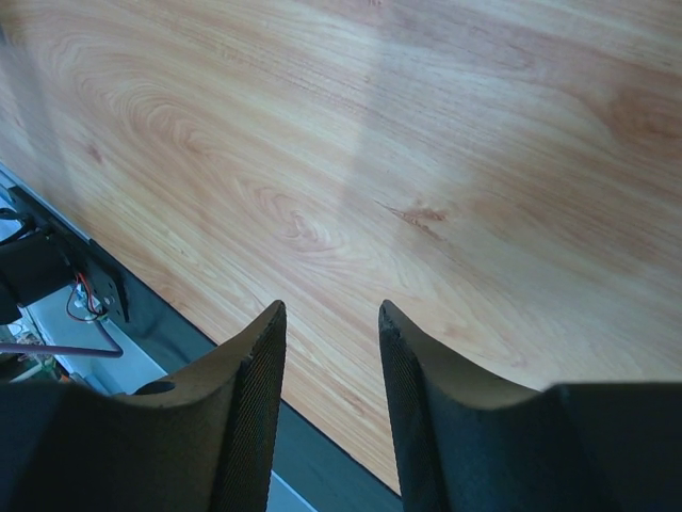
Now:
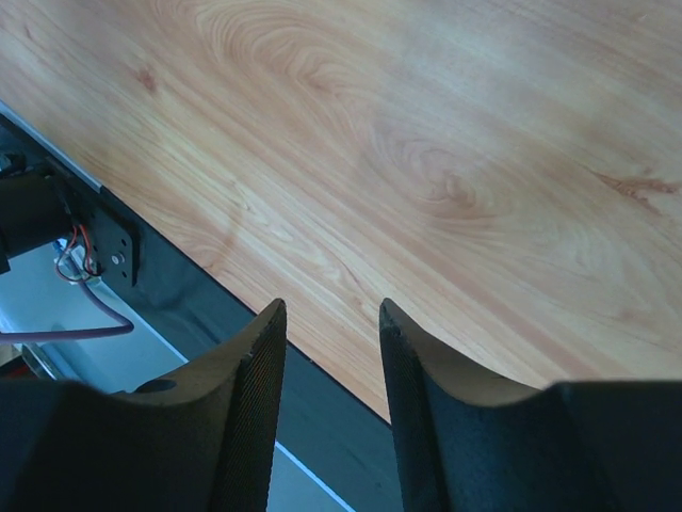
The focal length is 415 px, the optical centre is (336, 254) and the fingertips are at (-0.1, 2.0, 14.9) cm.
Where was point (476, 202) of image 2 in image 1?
[318, 237]
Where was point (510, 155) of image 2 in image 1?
[327, 196]
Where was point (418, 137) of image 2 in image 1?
[265, 185]
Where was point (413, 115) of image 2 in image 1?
[258, 168]
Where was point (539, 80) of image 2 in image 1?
[323, 132]
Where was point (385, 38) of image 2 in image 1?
[221, 109]
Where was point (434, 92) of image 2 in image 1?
[264, 148]
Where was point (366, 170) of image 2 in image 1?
[243, 215]
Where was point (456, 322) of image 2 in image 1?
[340, 342]
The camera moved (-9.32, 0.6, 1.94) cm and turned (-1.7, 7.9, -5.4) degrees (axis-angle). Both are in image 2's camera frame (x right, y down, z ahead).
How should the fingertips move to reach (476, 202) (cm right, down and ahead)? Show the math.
Match in image 1: (318, 237)
Lens distortion: small
Corrected for the turn = (318, 237) rotated by (1.7, -7.9, 5.4) degrees = (262, 220)
Disparity in x = 262 - 476 = -214 px
Pixels from centre = 262 - 336 = -74 px
Depth = (focal length * move right - pixels from centre * move ahead) / disparity = (415 * (-9.32) - (-74) * 1.94) / (-214) = (-3867.8 - (-143.56)) / (-214) = -3724.24 / (-214) = 17.4 cm
Right of the camera = (x - centre x) * depth / focal length = (476 - 336) * 17.4 / 415 = 5.9 cm
Down from the camera = (y - centre y) * depth / focal length = (202 - 254) * 17.4 / 415 = -2.2 cm
From the fingertips = (right, down, depth) - fingertips = (5.9, -2.2, 17.4) - (-0.1, 2.0, 14.9) = (6.0, -4.2, 2.5) cm
Between the fingers? no
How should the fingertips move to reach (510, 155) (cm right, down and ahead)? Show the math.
Match in image 1: (327, 196)
Lens distortion: small
Corrected for the turn = (327, 196) rotated by (1.7, -7.9, 5.4) degrees = (275, 179)
Disparity in x = 275 - 510 = -235 px
Pixels from centre = 275 - 336 = -61 px
Depth = (focal length * move right - pixels from centre * move ahead) / disparity = (415 * (-9.32) - (-61) * 1.94) / (-235) = (-3867.8 - (-118.34)) / (-235) = -3749.46 / (-235) = 16.0 cm
Right of the camera = (x - centre x) * depth / focal length = (510 - 336) * 16.0 / 415 = 6.7 cm
Down from the camera = (y - centre y) * depth / focal length = (155 - 254) * 16.0 / 415 = -3.8 cm
From the fingertips = (right, down, depth) - fingertips = (6.7, -3.8, 16.0) - (-0.1, 2.0, 14.9) = (6.8, -5.8, 1.1) cm
Between the fingers? no
